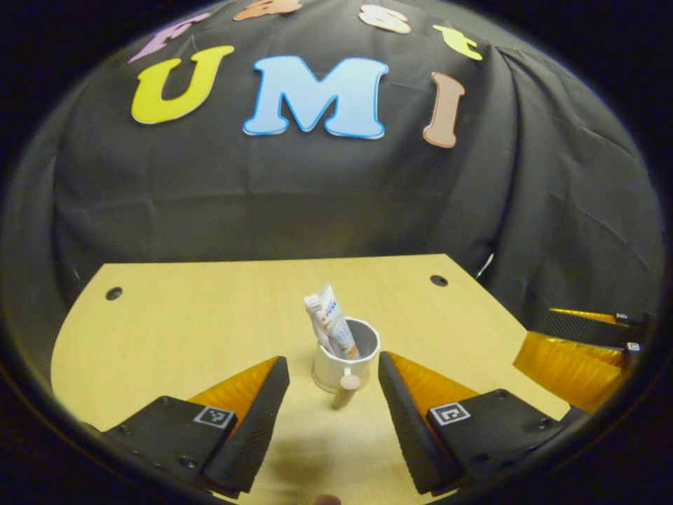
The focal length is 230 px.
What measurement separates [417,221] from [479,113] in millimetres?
532

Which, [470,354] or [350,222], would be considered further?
[350,222]

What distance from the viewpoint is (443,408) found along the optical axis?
0.061 m

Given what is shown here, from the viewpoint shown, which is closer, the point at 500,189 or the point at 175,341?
the point at 175,341

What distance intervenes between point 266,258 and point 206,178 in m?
0.338

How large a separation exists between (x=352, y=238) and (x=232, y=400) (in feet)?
2.238

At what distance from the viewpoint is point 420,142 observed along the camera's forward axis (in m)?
0.604

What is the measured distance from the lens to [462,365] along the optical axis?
332mm

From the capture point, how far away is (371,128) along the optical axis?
0.560m

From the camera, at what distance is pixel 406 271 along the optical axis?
2.092 feet

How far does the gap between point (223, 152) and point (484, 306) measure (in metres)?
0.864

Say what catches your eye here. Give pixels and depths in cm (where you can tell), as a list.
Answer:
- toothpaste (336, 330)
- toothbrush (313, 308)
- desk (192, 322): 36.7 cm
- cup (345, 358)

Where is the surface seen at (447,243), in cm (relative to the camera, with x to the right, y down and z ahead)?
(42.2, -3.9, 77.9)

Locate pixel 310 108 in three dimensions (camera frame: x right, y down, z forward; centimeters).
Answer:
(-6.5, -44.6, 49.0)

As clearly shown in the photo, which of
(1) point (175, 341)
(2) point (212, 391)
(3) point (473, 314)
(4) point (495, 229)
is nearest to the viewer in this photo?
(2) point (212, 391)

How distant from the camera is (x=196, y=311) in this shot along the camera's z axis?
399 mm

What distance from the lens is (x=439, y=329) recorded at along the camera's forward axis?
0.427 metres

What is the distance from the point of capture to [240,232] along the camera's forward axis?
2.058 feet
